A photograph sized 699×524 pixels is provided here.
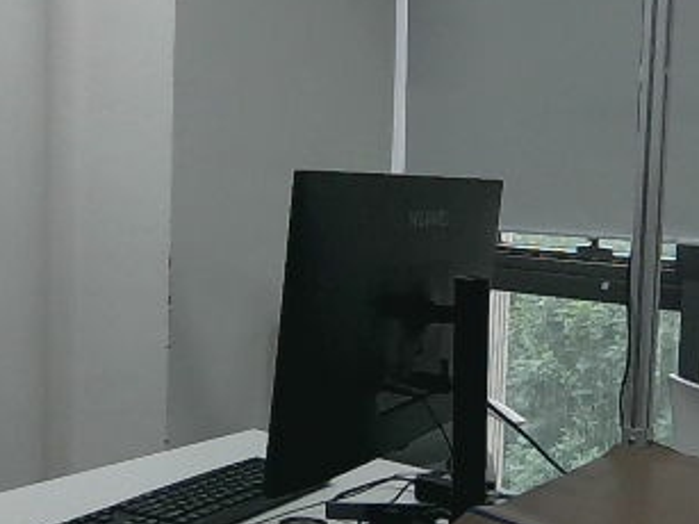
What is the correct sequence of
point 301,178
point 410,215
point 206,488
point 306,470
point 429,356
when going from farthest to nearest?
point 206,488, point 429,356, point 410,215, point 306,470, point 301,178

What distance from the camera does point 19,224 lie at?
2575 mm

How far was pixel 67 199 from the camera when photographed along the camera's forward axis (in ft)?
8.544

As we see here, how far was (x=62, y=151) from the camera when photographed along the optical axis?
2599mm

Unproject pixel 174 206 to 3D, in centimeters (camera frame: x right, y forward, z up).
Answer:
(-38.7, 241.7, 12.4)

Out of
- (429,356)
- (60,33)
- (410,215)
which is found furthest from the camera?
(60,33)

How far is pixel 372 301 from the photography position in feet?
3.724

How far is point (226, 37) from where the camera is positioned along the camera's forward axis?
2.502 meters

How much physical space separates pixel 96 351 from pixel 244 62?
0.768 m

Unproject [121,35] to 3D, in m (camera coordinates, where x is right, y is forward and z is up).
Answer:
(-0.511, 2.471, 0.514)

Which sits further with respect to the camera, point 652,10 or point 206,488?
point 206,488

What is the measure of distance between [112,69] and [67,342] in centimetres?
66.5

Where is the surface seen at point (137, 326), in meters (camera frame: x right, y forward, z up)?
(-0.482, 2.496, -0.149)

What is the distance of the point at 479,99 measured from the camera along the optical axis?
9.393 ft

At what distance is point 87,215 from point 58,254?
0.140 metres

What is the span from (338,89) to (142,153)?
2.003 feet

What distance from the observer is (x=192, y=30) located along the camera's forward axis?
2.422m

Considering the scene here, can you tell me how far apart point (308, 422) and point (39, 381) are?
175.3cm

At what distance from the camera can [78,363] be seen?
8.577 feet

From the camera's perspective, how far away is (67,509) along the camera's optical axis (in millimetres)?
1413

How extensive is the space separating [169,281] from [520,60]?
1.091 m
